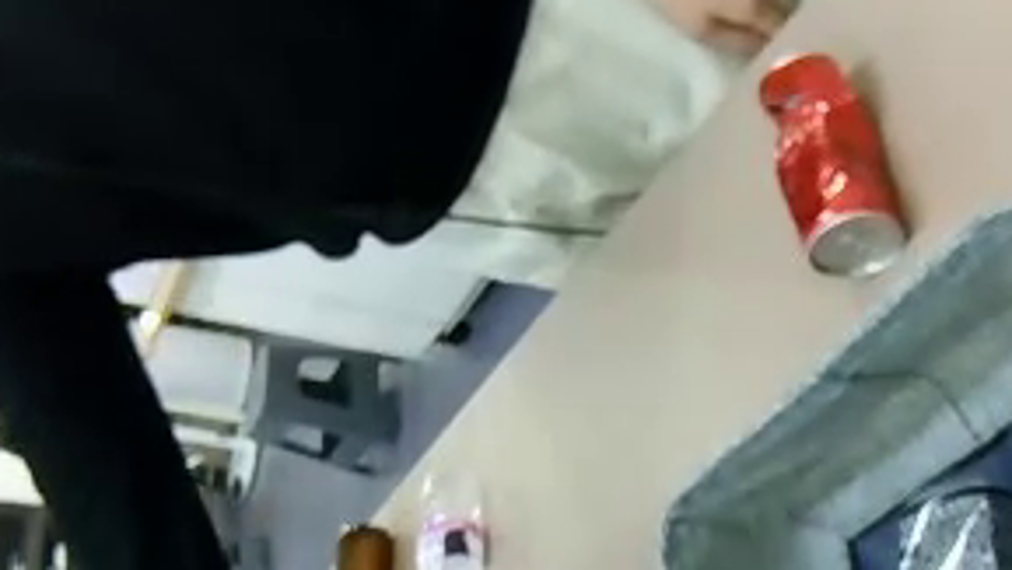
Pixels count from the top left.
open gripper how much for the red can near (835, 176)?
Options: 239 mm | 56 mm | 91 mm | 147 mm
56 mm
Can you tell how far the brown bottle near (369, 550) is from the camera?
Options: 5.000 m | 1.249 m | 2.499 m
1.249 m
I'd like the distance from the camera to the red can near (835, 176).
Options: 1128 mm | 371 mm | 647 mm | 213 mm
647 mm
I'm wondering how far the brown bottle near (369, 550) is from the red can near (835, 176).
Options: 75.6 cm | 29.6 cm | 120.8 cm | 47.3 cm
75.6 cm
